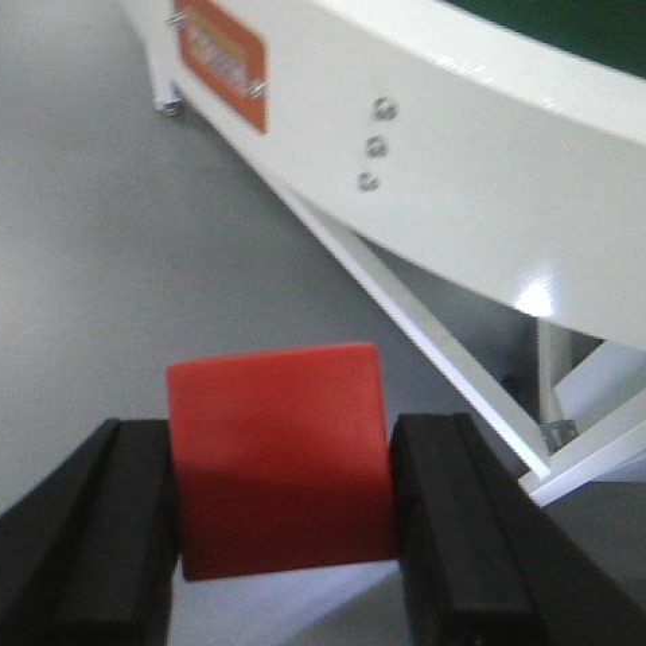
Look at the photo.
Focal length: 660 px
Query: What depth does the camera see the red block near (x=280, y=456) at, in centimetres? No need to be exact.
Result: roughly 11 cm
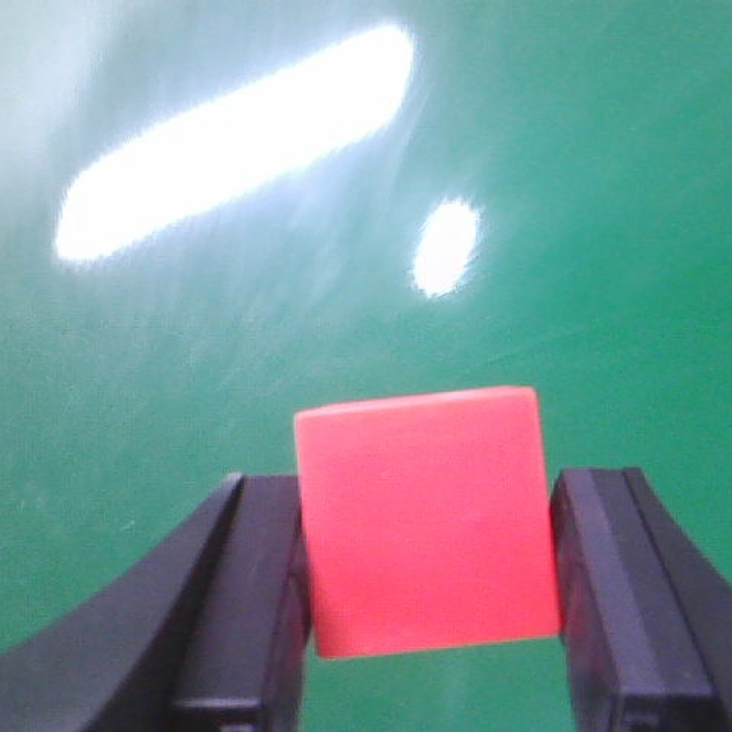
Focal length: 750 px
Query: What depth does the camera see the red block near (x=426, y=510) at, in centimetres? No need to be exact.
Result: roughly 11 cm
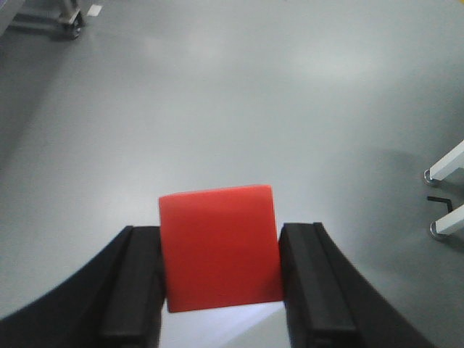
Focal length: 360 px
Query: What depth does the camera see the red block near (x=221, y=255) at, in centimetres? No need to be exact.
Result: roughly 11 cm
